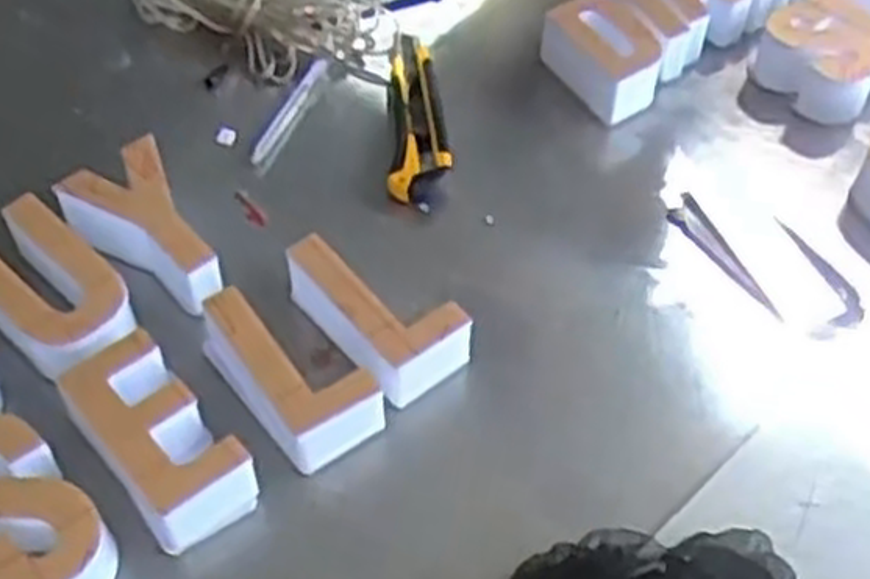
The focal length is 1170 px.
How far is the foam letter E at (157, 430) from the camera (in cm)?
64.6
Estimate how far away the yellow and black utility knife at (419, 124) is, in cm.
81.0
